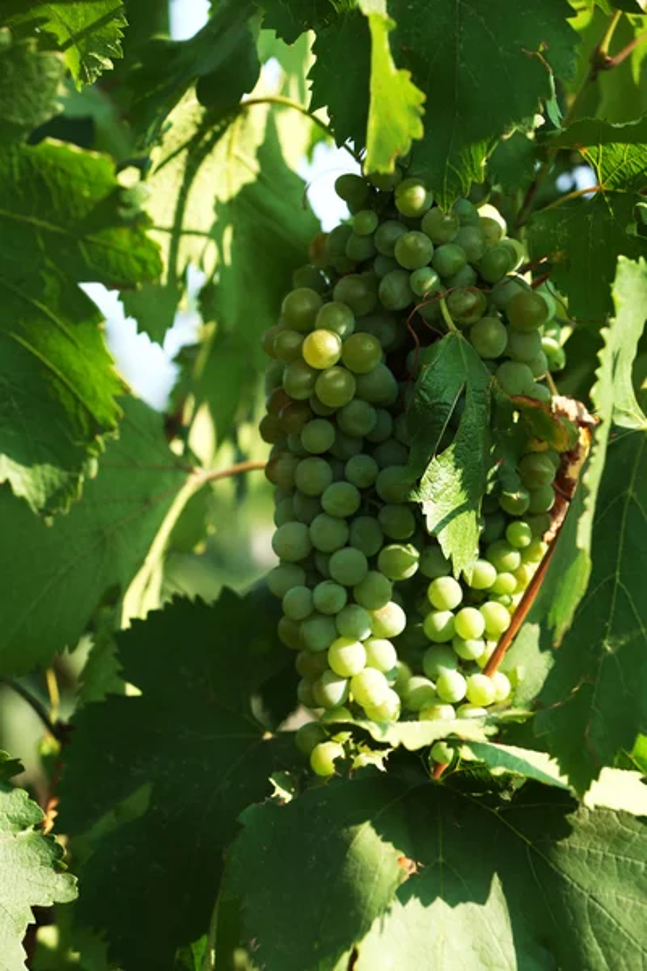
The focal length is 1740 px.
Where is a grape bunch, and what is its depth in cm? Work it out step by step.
Position in the image: (363, 479)
Endpoints: (358, 756), (411, 178)
Size in pixels = √((411 − 358)² + (756 − 178)²) = 580 px
Actual size ≈ 20.4 cm
Distance = focal length × actual size ÷ size in pixels = 1740 × 20.4 ÷ 580 = 61.2 cm
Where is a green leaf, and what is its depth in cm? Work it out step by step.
Position in the image: (461, 455)
Endpoints: (452, 332), (455, 572)
Size in pixels = √((455 − 452)² + (572 − 332)²) = 240 px
Actual size ≈ 8.0 cm
Distance = focal length × actual size ÷ size in pixels = 1740 × 8.0 ÷ 240 = 58.0 cm
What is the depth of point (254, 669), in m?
0.681
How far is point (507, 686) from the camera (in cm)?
61.1
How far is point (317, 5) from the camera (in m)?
0.578
